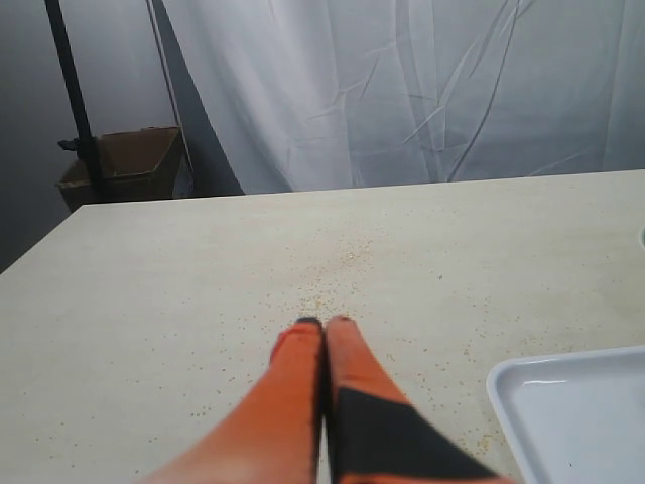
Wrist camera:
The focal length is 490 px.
The point at [150, 299] — depth?
It's 52.1 centimetres away.

Determine whether the point at [465, 39] is positioned at a distance of less than 50 centimetres from the camera.
No.

200 centimetres: is the point at [499, 137] farther than that from the camera?
No.

quick q: the point at [90, 300] under 100 centimetres from the cam?
Yes.

Please report the distance between the lens and the point at [600, 119].
About 82.9 centimetres.

Give the depth of the point at [169, 99] relative to the camera.
The camera is 106.1 centimetres from the point at [169, 99].

